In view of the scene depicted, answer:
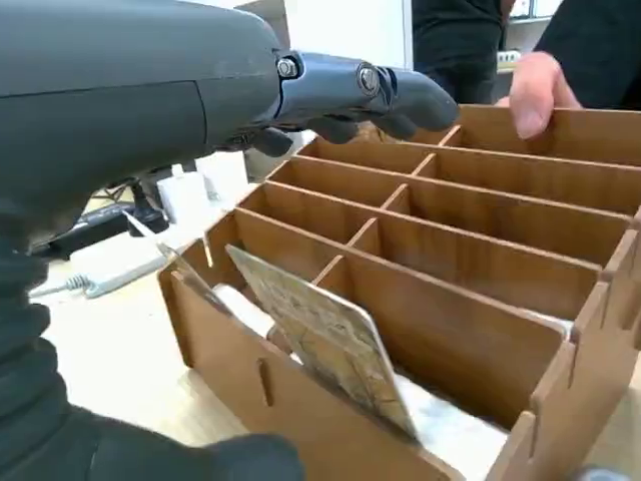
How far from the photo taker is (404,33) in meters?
0.572

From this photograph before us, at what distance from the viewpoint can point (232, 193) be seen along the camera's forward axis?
1.506 feet

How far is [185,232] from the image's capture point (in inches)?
17.15

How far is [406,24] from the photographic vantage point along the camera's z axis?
0.569m

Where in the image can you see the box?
(474, 252)

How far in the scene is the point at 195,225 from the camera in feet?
1.451

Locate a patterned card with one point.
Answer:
(329, 342)
